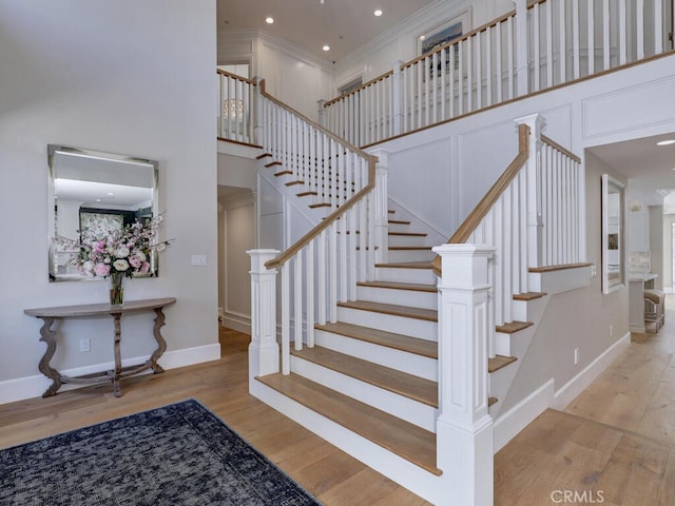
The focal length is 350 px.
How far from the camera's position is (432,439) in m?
1.84

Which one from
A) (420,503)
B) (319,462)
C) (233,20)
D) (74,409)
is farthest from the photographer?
(233,20)

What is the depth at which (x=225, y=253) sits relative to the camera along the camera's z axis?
18.9 feet

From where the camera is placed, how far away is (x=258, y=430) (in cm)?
231

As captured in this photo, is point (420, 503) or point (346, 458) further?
point (346, 458)

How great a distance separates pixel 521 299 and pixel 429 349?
0.66 m

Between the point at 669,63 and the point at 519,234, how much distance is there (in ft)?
6.34

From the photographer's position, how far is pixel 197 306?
376 cm

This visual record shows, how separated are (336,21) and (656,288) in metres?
8.81

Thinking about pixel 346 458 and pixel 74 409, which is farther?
pixel 74 409

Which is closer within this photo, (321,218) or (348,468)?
(348,468)

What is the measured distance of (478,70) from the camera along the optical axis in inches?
154

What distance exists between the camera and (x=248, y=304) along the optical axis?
5.11 m

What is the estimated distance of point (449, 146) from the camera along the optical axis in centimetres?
422

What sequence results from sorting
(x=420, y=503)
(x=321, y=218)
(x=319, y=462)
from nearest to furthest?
(x=420, y=503)
(x=319, y=462)
(x=321, y=218)

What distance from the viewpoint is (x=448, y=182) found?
168 inches

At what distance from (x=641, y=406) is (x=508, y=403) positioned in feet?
5.37

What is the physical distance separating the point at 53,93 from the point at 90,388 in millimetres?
2521

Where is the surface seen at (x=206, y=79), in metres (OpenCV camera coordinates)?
(-1.42, -1.87, 3.82)

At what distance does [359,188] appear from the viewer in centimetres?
377

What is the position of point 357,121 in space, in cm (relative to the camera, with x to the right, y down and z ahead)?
(30, -204, 550)

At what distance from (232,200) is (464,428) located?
15.6ft

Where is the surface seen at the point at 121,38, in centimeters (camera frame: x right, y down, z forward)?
(-201, -200, 329)
